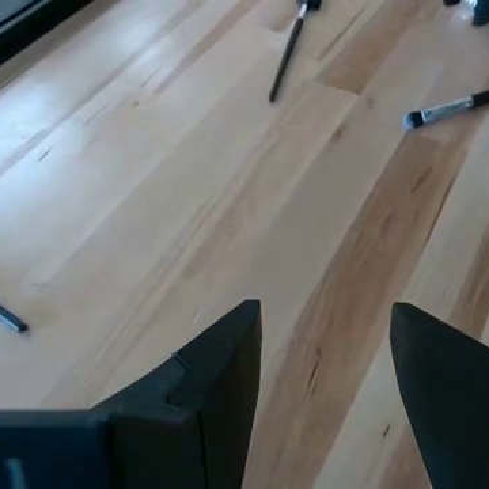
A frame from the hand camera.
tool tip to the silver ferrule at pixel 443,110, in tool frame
9.5 centimeters to the right; 4.1 centimeters up; 22.9 centimeters forward
